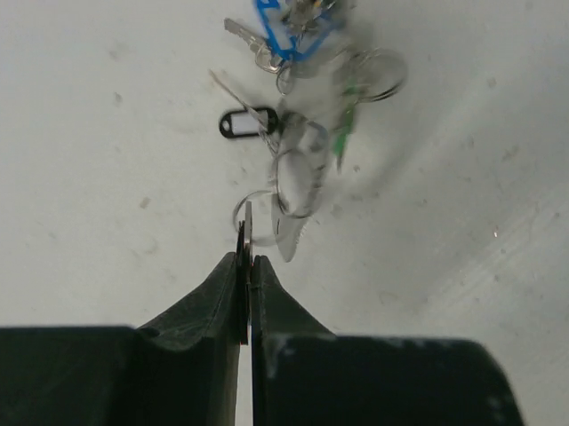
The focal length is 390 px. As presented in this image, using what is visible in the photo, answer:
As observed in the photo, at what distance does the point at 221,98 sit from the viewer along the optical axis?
29.6cm

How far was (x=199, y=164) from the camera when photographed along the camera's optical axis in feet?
1.022

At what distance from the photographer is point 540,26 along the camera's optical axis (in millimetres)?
228

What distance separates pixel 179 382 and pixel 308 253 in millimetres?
249

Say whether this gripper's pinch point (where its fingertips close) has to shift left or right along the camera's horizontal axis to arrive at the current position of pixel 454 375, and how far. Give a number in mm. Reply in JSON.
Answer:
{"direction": "right", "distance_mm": 28}

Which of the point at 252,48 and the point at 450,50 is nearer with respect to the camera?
the point at 450,50

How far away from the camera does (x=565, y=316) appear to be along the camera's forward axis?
248mm

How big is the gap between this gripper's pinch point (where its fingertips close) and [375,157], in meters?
0.152

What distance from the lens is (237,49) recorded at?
0.285 metres

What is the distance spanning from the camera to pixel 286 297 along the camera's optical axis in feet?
0.319

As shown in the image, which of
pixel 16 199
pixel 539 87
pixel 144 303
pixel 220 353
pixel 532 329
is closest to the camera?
pixel 220 353

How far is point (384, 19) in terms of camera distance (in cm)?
25.2

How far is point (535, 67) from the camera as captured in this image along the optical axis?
231mm

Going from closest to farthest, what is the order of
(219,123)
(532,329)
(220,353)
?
(220,353) < (532,329) < (219,123)

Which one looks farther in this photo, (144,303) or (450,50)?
(144,303)

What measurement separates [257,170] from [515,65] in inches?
6.99

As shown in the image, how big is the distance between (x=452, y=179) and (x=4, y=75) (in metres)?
0.417

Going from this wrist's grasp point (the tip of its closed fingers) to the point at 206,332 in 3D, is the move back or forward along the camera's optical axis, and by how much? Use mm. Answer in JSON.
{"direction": "back", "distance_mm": 75}

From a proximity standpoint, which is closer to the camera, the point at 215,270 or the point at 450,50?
the point at 215,270

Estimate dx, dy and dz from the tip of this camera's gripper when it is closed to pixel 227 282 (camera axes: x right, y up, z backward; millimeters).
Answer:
(-2, -1, 41)

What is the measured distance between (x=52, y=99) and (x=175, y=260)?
0.192 m

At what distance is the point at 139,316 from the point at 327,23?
0.981 feet

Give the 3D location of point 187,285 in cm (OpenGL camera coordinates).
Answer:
(-8.6, -6.4, -33.6)

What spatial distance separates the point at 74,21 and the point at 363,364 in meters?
0.395

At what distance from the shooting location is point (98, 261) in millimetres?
364

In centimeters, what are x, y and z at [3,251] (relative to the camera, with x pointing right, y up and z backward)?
(-31.4, -4.3, -40.6)

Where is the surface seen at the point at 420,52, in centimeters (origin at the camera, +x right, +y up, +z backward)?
(8.5, 10.1, -24.9)
